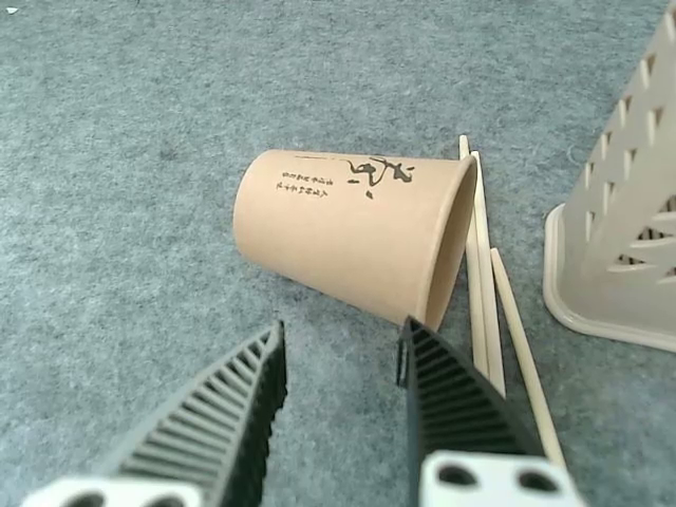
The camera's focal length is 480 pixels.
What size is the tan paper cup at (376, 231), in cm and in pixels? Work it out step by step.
Real size ≈ 9.3 cm
Edges: (233, 212), (464, 244)
Apparent size = √((464 - 233)² + (244 - 212)²) = 233 px
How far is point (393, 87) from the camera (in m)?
0.289
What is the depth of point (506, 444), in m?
0.084
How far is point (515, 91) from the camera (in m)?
0.279
